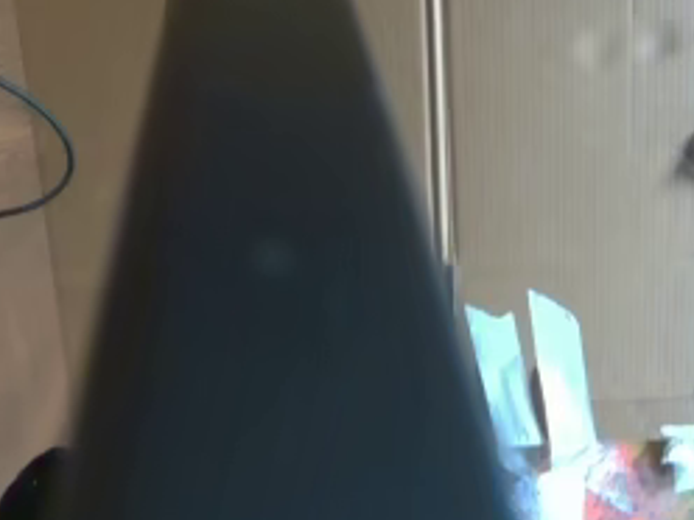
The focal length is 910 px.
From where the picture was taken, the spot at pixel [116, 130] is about 965mm away.
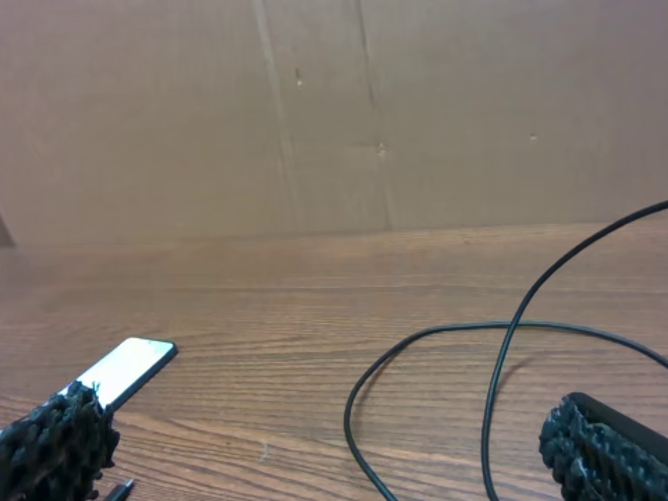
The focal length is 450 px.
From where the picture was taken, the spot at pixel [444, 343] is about 400mm away.
